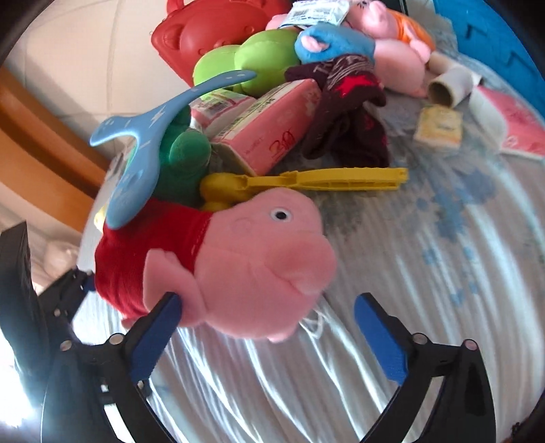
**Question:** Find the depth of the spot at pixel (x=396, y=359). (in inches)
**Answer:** 2.4 in

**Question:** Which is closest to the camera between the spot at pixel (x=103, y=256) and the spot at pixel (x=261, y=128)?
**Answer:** the spot at pixel (x=103, y=256)

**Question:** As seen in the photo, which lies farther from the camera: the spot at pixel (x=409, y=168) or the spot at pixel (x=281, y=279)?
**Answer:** the spot at pixel (x=409, y=168)

